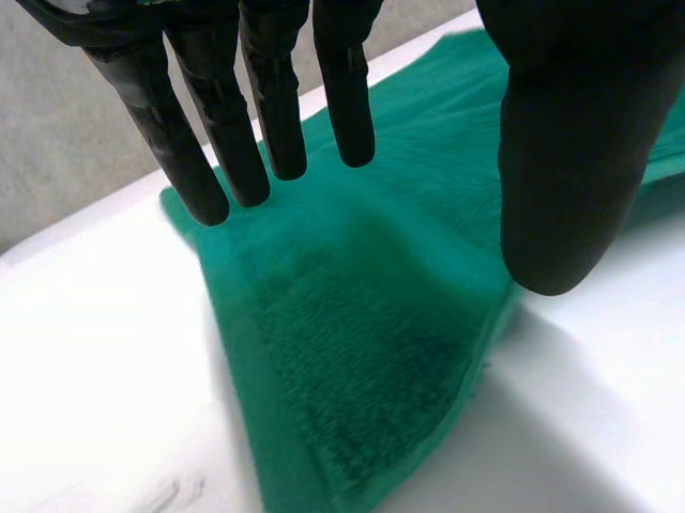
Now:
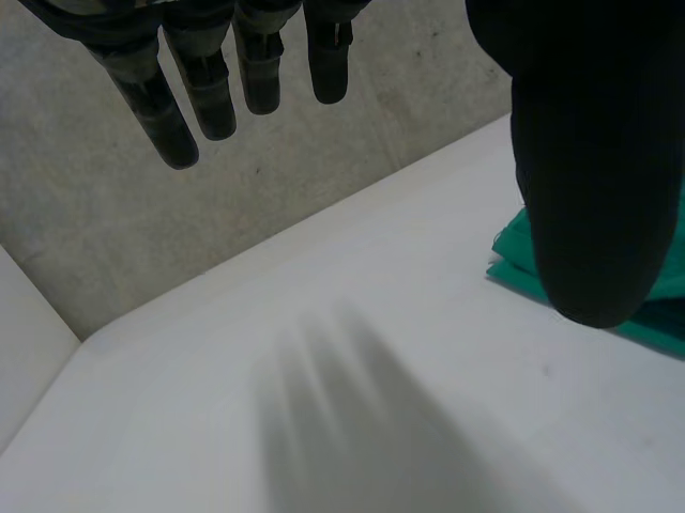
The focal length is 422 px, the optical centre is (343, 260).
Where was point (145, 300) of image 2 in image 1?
[69, 212]
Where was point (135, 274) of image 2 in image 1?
[55, 182]
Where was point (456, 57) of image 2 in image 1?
out of view
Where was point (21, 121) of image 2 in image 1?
out of view
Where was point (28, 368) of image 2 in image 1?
out of view
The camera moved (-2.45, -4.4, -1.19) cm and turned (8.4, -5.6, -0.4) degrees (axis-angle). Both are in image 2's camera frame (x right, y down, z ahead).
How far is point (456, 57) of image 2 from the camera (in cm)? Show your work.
Match in image 1: out of view, so can't triangulate
Depth by eye: about 67.3 cm
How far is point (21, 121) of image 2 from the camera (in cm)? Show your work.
Match in image 1: out of view, so can't triangulate
Depth by eye: about 54.7 cm
